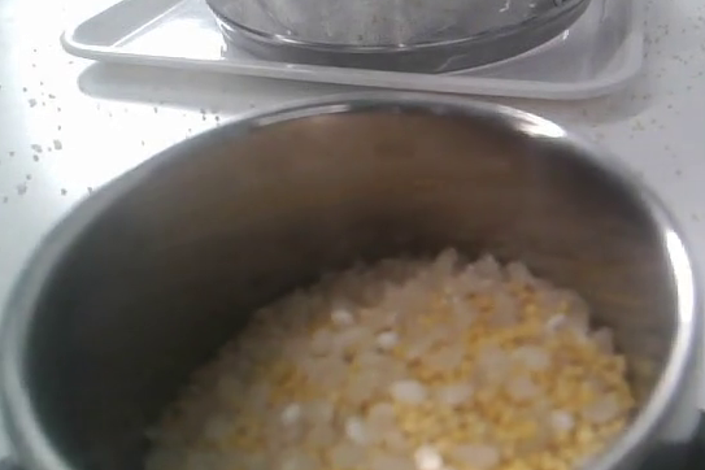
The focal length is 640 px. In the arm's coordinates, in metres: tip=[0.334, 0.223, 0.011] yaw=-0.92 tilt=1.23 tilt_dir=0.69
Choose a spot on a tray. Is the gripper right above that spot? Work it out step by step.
Tray: pixel (164, 25)
Going straight down, the gripper lands at: (415, 468)
Offset right in the picture ≈ -0.131 m
Offset up in the picture ≈ 0.267 m
Picture right, in the arm's axes = (cos(yaw), sin(yaw)) = (cos(-0.92), sin(-0.92)) = (0.606, -0.796)
Picture up, in the arm's axes = (-sin(yaw), cos(yaw)) = (0.796, 0.606)
Move = offset right · picture right + offset up · picture up = -0.131 · (0.606, -0.796) + 0.267 · (0.796, 0.606) = (0.133, 0.266) m
New position = tip + move = (0.334, 0.223) + (0.133, 0.266) = (0.467, 0.489) m
Length of the move = √(0.133² + 0.266²) = 0.297 m
Lined up (within 0.02 m)? 0.297 ≥ 0.02, so no
